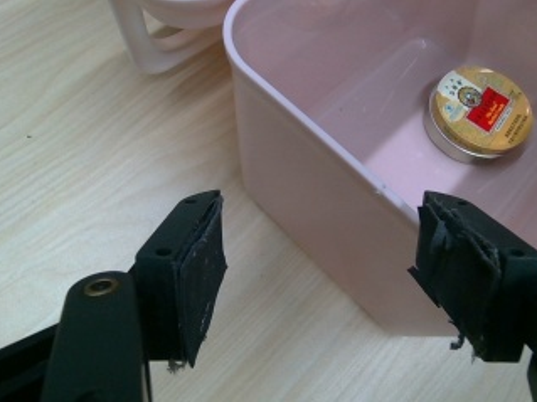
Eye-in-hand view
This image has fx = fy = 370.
### Set the gripper width for the round gold candy tin: how wide is it?
The round gold candy tin measures 6.8 cm across.

### Please report the distance between the lens and the round gold candy tin.
The round gold candy tin appears at a camera distance of 25.0 cm.

